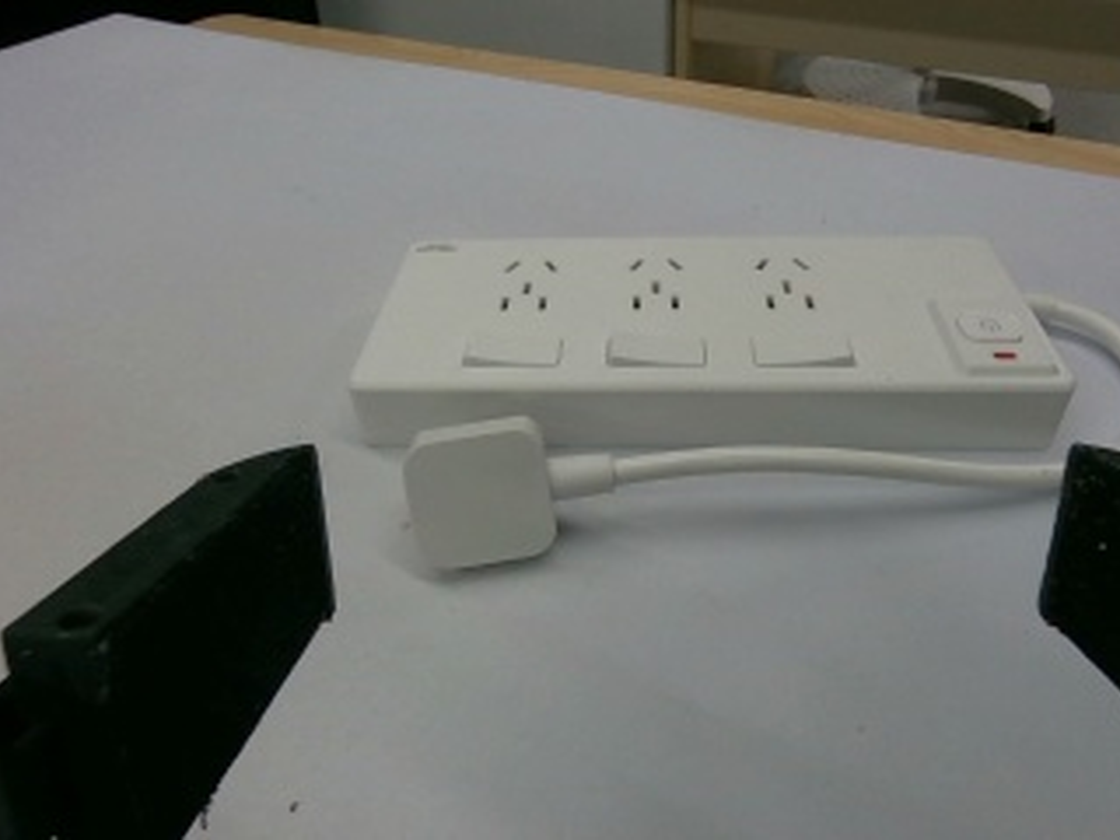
- Which way, right or left in the camera's view, would the plug move if kicked on the side turned toward the power strip? Answer in JSON.
- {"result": "left"}
- In a pixel editor, which arrow, right or left, would you hold to drag a marker placed on the power strip over to the plug? Answer in JSON.
- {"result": "left"}
